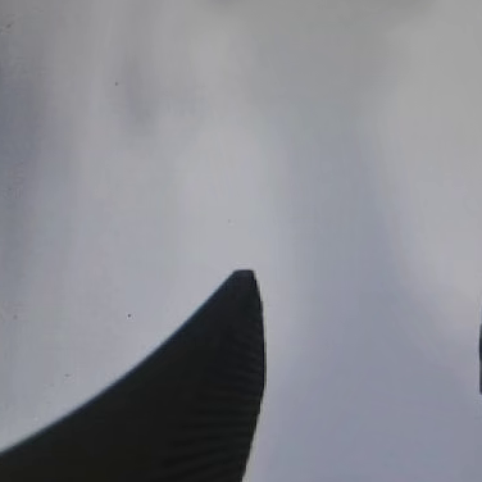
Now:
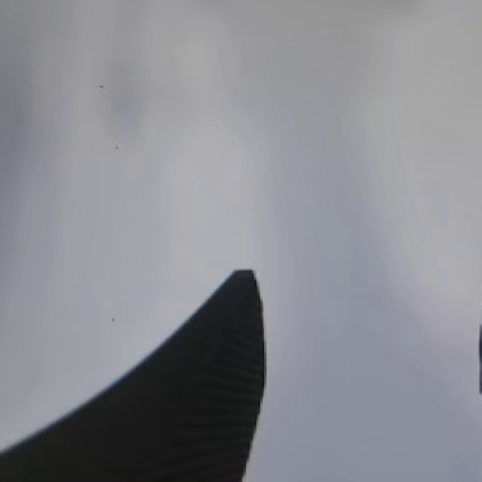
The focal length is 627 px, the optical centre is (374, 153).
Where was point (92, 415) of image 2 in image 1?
on the gripper
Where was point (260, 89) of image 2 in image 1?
[274, 85]
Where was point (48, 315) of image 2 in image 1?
[65, 311]
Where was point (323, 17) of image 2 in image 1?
[336, 13]
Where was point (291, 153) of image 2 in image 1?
[304, 149]
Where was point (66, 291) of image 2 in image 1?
[82, 287]
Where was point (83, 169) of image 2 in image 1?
[99, 166]
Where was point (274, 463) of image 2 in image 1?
[289, 458]
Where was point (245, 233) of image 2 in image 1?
[259, 230]
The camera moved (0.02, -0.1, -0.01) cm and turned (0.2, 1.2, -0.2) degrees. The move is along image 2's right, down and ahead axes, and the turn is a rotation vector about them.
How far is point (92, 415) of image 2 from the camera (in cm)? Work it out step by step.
Same point in image 1: it moves with the camera, so can't triangulate
Depth by eye ≈ 7.3 cm
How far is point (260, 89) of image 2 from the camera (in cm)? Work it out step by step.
Same point in image 1: (274, 85)
Lens distortion: small
With the camera's turn undone = (274, 85) rotated by (-0.2, -1.2, 0.2) degrees = (261, 87)
Disparity in y = 87 - 89 = -2 px, too small to triangulate
Depth by eye ≈ 30.3 cm
